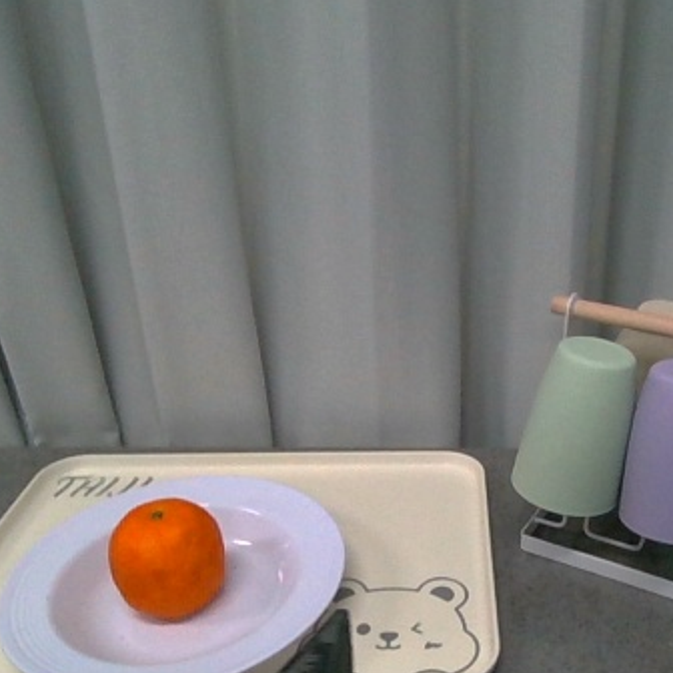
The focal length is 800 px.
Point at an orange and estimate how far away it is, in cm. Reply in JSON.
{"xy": [165, 551], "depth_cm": 50.1}
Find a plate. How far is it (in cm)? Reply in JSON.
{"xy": [73, 635], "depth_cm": 50.5}
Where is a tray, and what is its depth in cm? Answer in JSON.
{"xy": [411, 509], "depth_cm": 65.9}
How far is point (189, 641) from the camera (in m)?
0.516
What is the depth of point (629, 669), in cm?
50.4
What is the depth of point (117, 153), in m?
0.592
